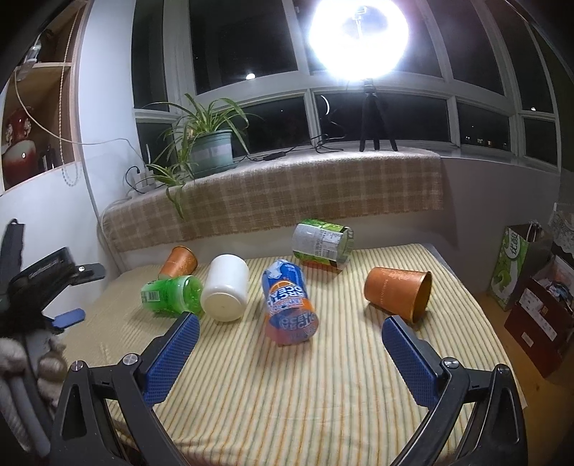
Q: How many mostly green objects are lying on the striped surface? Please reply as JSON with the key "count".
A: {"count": 2}
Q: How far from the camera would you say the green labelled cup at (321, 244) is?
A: 402 mm from the camera.
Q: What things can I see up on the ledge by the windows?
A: There is a potted plant, a bright lamp on a tripod and some dark cables.
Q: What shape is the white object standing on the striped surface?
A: It is a rounded upright cylinder.
